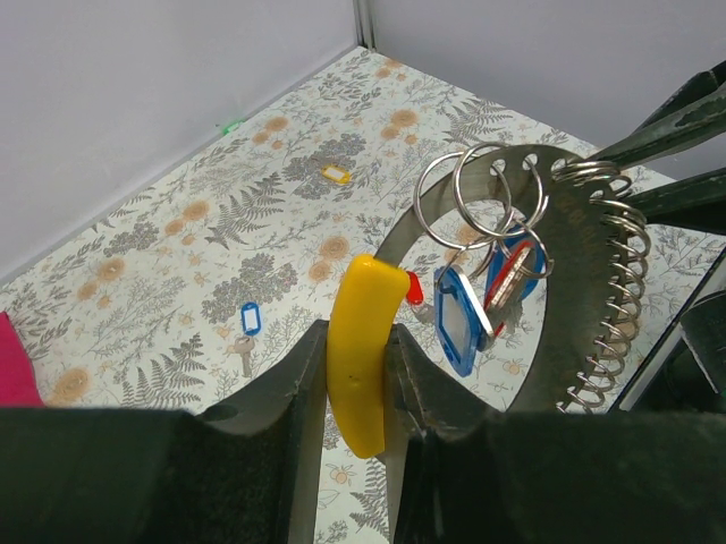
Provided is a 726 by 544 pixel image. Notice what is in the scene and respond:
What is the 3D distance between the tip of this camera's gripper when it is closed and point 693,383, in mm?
406

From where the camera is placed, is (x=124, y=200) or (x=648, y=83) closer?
(x=648, y=83)

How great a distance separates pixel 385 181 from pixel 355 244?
0.395 feet

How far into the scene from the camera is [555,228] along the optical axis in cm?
11.7

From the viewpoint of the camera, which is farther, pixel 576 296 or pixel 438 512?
pixel 576 296

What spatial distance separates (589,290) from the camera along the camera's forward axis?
0.425 ft

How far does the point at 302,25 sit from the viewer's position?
792 millimetres

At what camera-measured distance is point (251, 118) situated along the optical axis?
2.571 feet

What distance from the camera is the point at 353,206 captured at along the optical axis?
2.081 feet

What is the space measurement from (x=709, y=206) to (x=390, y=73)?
756 mm

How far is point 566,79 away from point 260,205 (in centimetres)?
50.3

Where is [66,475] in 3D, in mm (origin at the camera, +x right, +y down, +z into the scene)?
(-21, 14, 30)

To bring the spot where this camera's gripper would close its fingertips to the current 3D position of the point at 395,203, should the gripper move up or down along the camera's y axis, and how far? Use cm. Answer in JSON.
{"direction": "up", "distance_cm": 12.5}

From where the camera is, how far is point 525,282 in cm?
12.8

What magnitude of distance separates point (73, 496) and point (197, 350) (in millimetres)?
544

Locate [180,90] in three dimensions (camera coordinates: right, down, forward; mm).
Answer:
(-297, -302, 703)

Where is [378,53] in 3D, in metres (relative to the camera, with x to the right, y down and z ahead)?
(0.026, -0.465, 0.908)

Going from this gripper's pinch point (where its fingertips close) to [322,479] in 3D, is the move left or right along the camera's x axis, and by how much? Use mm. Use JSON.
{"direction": "left", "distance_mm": 39}

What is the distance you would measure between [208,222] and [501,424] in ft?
2.19

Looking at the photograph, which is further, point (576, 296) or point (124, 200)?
point (124, 200)

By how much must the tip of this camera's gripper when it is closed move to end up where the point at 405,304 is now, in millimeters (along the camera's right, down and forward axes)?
(52, 13, 386)

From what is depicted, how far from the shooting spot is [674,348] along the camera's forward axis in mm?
455

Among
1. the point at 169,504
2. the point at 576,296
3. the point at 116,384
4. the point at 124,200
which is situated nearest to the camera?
the point at 169,504

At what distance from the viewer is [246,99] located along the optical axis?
79.8 centimetres

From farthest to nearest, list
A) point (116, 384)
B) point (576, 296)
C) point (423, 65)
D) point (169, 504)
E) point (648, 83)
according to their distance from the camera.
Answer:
point (423, 65) → point (648, 83) → point (116, 384) → point (576, 296) → point (169, 504)

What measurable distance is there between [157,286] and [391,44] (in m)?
0.65

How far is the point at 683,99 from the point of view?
149mm
